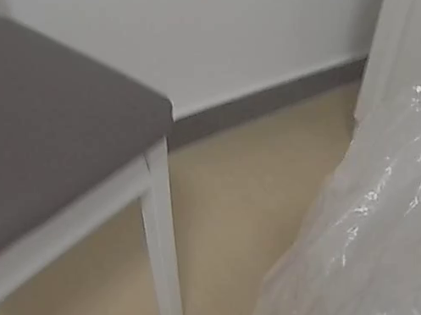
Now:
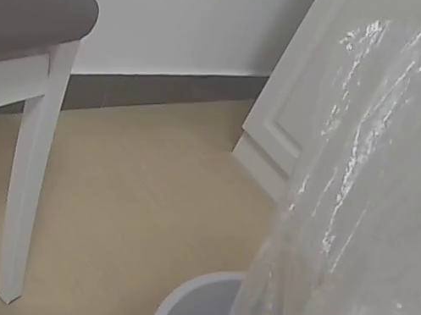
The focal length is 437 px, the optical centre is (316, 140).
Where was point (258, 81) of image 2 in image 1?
[360, 64]
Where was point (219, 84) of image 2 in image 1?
[323, 77]
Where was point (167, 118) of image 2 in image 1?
[282, 124]
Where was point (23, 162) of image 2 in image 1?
[153, 233]
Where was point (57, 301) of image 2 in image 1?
out of view
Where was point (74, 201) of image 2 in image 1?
[213, 229]
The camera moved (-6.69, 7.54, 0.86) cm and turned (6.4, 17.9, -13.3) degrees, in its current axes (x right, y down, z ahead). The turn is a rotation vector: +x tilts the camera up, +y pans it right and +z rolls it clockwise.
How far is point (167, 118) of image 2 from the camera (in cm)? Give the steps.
Match in image 1: (282, 124)
Lens distortion: too large to triangulate
Estimated depth: about 105.3 cm
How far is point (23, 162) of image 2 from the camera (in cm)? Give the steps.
Match in image 1: (153, 233)
Lens distortion: too large to triangulate
Estimated depth: about 39.1 cm
